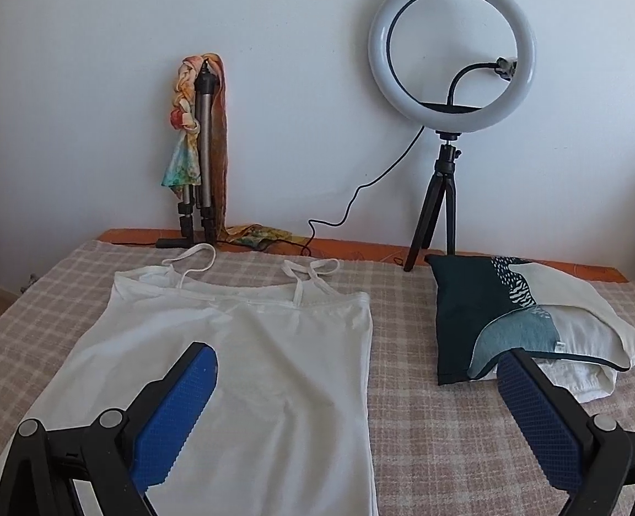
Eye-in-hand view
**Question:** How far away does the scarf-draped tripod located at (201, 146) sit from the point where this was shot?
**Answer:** Approximately 20.3 inches.

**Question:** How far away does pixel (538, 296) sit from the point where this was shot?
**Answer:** Approximately 14.2 inches.

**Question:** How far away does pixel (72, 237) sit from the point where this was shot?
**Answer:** Approximately 28.3 inches.

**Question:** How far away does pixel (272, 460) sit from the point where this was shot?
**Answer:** Approximately 9.6 inches.

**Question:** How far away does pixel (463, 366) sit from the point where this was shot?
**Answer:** Approximately 11.8 inches.

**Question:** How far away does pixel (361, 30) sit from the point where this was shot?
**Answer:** Approximately 17.5 inches.

